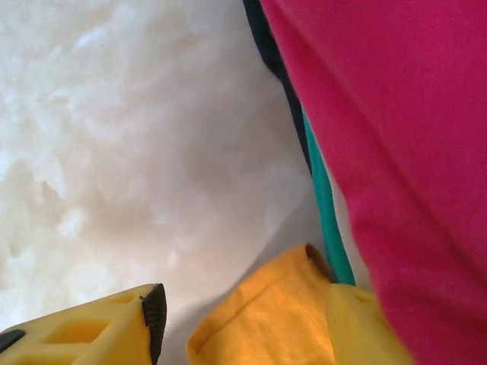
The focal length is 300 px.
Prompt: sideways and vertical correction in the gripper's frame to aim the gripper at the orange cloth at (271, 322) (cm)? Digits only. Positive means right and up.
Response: 1.1, -3.4

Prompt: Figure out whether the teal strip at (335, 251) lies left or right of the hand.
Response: right

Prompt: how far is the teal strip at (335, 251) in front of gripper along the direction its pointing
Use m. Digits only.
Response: 0.016

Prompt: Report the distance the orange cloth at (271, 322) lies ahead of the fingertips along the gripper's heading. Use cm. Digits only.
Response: 1.9

